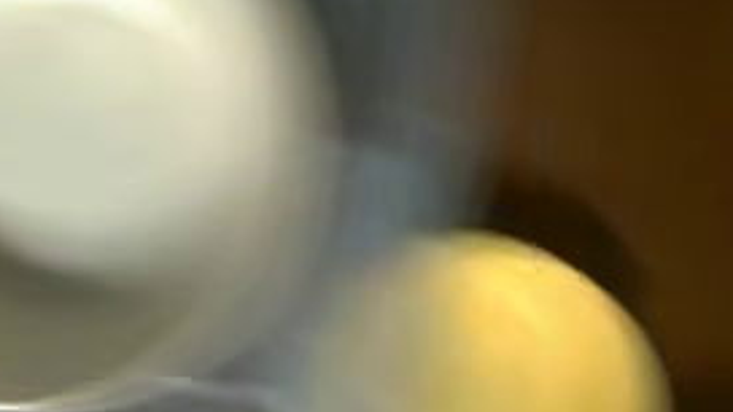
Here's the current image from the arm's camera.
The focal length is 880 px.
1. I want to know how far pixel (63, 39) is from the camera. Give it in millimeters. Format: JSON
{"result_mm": 324}
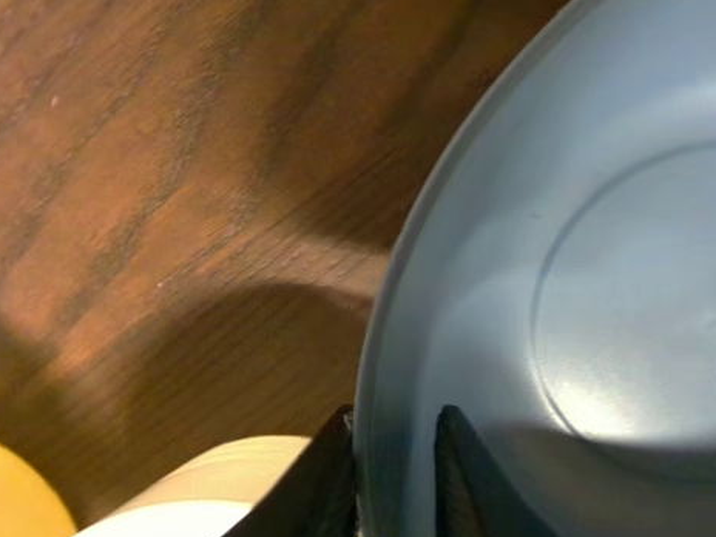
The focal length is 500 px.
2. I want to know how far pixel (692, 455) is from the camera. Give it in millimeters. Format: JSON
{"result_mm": 117}
